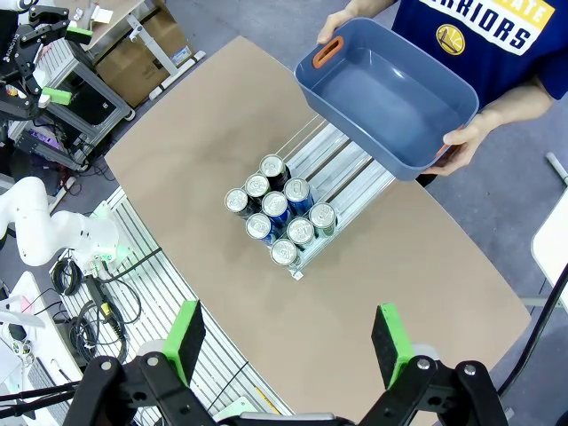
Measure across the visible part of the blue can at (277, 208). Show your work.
Physical size ≈ 4.9 cm
Edge pixels: (269, 217), (287, 200)
Size in pixels = √((287 − 269)² + (217 − 200)²) = 25 px
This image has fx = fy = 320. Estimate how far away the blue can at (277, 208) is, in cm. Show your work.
Depth = focal length × physical size / size in pixels = 320 × 4.9 / 25 = 62.7 cm
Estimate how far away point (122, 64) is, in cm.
165.6
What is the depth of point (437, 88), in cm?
49.4
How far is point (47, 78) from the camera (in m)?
1.276
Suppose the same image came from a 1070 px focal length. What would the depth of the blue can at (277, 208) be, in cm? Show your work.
Depth = focal length × physical size / size in pixels = 1070 × 4.9 / 25 = 209.7 cm
